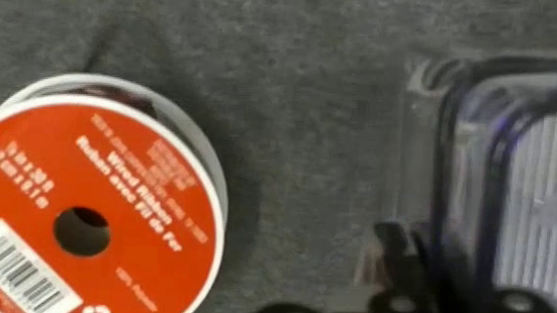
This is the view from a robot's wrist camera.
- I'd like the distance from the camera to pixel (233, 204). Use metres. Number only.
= 0.280
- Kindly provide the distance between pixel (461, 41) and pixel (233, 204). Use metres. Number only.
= 0.101
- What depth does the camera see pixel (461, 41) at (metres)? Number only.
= 0.256
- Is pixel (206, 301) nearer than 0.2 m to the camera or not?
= no
